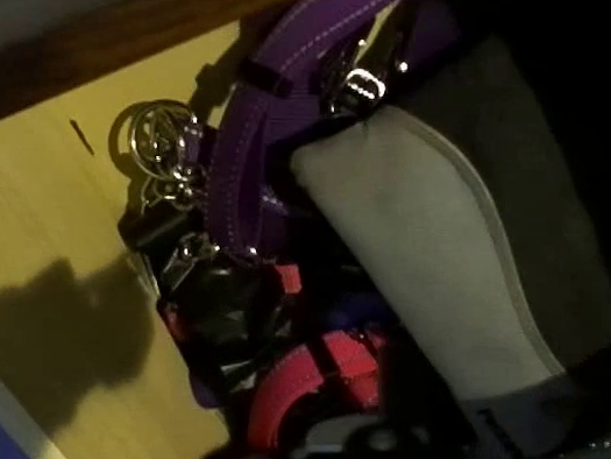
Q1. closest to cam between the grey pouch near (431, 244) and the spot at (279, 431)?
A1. the grey pouch near (431, 244)

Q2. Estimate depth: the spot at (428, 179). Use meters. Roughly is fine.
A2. 0.35m

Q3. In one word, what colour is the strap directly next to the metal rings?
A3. Purple

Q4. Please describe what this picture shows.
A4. The picture shows a dimly lit collection of straps or collars with metal fittings, together with a grey item, lying on a pale yellowish surface with a wooden edge.

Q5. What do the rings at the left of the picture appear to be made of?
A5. Shiny metal

